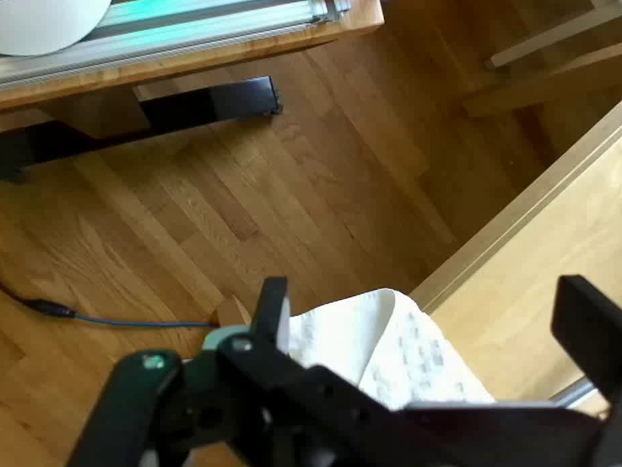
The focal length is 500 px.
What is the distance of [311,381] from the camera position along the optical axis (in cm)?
9.4

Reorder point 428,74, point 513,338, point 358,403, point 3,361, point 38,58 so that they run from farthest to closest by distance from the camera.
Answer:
point 428,74
point 3,361
point 513,338
point 38,58
point 358,403

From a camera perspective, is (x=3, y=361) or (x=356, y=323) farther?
(x=3, y=361)

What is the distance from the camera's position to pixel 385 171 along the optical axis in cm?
122.9

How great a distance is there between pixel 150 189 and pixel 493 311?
2.641 feet

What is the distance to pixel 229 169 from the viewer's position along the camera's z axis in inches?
44.48

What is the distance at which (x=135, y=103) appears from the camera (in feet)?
2.224

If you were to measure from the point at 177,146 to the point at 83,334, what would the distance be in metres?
0.454

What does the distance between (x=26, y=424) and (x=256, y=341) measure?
1.206 m

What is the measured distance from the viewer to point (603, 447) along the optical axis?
0.241 ft

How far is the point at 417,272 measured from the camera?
1.282 m

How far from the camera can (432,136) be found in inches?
49.46

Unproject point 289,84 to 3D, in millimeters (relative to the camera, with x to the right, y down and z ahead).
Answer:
(-49, -344, 1146)

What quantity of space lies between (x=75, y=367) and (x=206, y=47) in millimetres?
923

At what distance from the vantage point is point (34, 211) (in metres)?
1.040

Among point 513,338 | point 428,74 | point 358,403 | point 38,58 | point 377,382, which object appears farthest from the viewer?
point 428,74

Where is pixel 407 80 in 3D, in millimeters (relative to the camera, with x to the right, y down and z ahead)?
(241, -382, 1226)

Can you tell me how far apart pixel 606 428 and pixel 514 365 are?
51.1 centimetres

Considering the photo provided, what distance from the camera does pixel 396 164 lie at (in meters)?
1.235

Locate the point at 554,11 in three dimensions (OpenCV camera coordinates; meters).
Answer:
(0.662, -0.602, 1.321)

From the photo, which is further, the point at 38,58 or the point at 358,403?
the point at 38,58

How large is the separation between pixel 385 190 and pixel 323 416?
1171 mm
